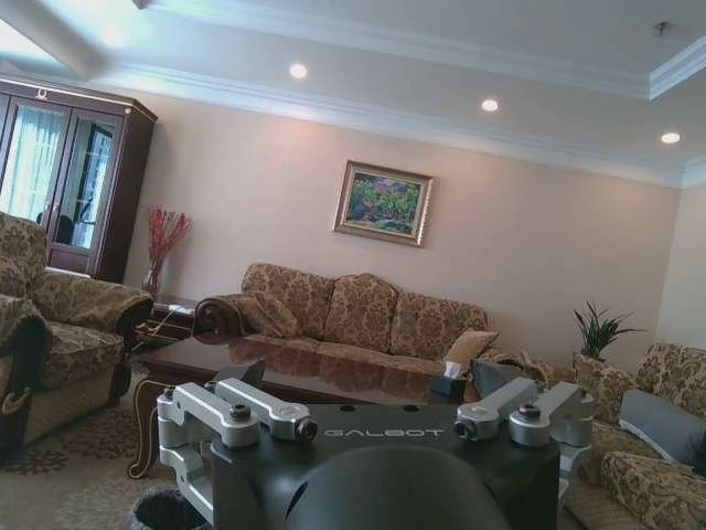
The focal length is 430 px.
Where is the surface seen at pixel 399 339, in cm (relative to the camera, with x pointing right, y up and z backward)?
(42.1, -57.8, -352.5)

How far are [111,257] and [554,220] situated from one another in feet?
12.790

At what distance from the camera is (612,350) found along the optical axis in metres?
3.814

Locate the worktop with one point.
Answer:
(277, 370)

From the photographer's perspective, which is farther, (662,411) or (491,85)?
(491,85)

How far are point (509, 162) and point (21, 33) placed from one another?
13.268 ft

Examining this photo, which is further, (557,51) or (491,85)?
(491,85)

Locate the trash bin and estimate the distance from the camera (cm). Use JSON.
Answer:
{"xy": [167, 511], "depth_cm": 127.5}

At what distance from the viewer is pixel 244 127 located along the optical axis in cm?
395.5

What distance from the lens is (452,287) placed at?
152.49 inches

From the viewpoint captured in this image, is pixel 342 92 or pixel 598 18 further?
pixel 342 92

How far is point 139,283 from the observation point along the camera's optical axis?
3877 mm

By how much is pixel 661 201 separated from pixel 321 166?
308.5cm

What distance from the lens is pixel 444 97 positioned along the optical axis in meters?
3.498

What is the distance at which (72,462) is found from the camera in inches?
71.59

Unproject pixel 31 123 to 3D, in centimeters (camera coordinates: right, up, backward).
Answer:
(-268.4, 123.3, -362.9)

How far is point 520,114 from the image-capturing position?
352.9 cm

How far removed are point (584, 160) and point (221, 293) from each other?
3.482 meters

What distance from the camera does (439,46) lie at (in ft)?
9.516
